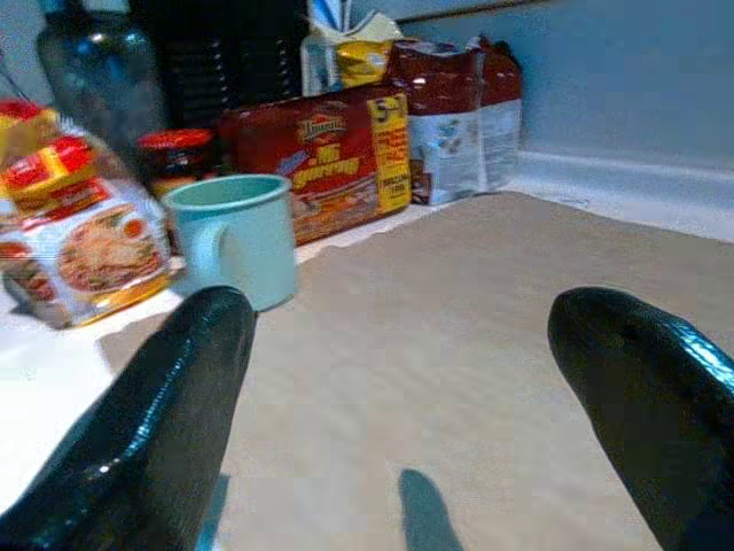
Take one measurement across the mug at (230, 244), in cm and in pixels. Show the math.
True span ≈ 7.5 cm
Opposite edges: (180, 249), (293, 239)
Apparent span = √((293 − 180)² + (249 − 239)²) = 113 px
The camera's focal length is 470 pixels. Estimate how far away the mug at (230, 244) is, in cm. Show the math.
Distance = focal length × true span / apparent span = 470 × 7.5 / 113 = 31.2 cm
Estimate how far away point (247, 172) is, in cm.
40.2
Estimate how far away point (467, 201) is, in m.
0.50
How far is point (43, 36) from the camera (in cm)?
38.9
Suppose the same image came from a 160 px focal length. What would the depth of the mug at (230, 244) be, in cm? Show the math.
Distance = focal length × true span / apparent span = 160 × 7.5 / 113 = 10.6 cm
